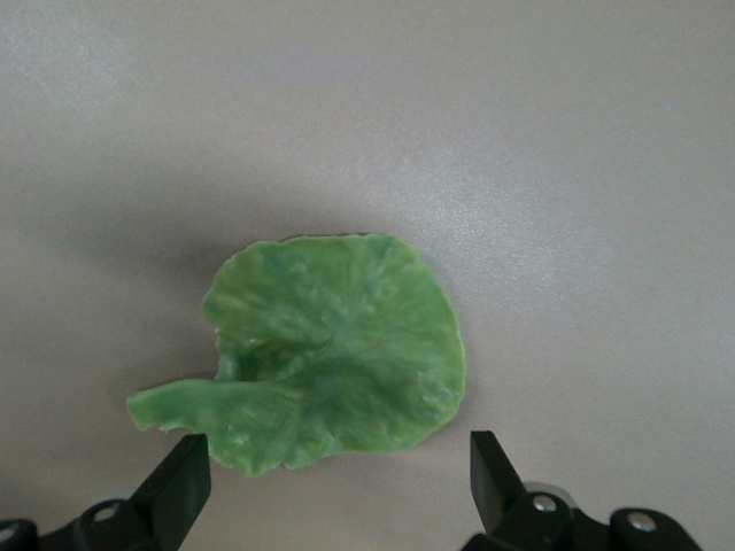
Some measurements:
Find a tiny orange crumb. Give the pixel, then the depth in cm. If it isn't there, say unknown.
unknown
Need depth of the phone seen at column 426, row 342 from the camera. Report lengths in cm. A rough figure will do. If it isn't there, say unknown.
unknown
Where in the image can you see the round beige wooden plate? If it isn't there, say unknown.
unknown
Locate the lettuce and estimate the distance from the camera (cm). If it isn't there, say unknown.
column 333, row 367, 20 cm
